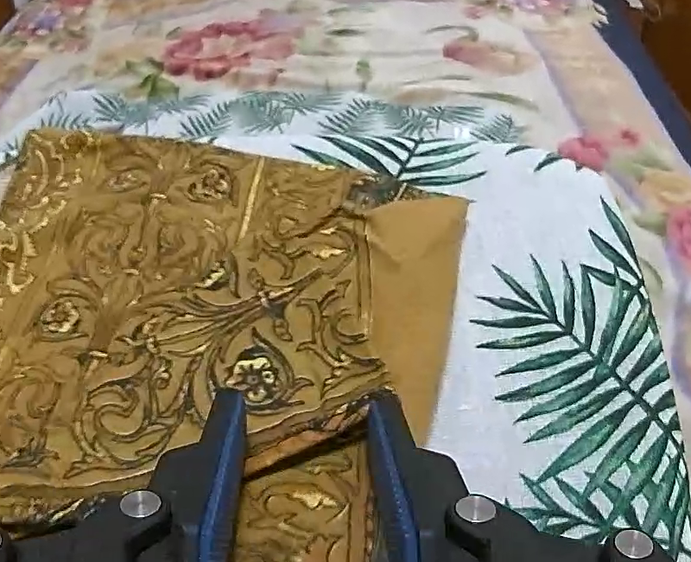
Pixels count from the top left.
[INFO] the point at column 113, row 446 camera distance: 0.134 m
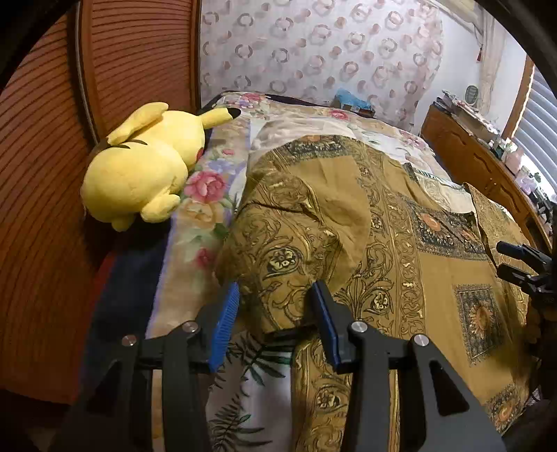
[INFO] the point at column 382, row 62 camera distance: 1.265 m
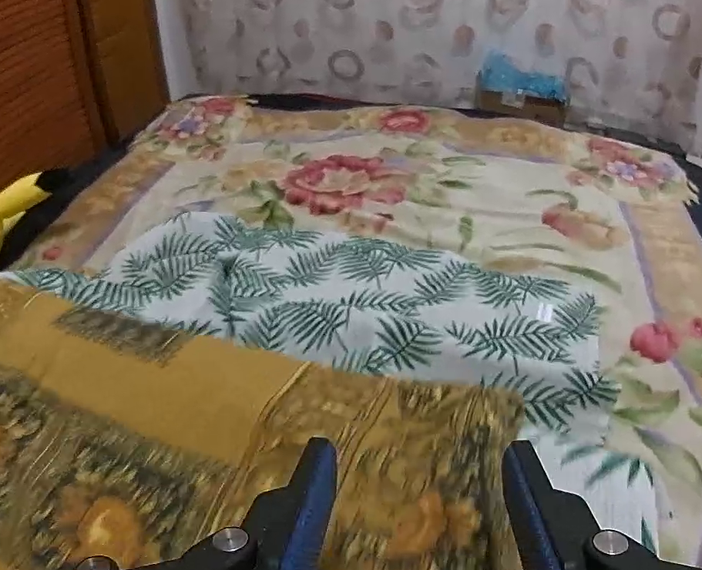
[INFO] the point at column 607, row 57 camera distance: 1.389 m
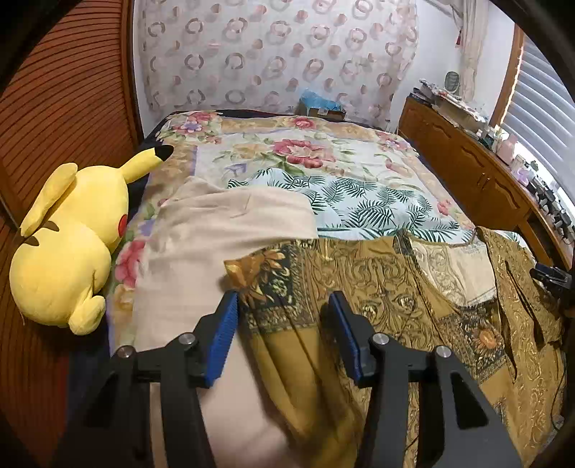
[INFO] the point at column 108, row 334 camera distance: 0.277 m
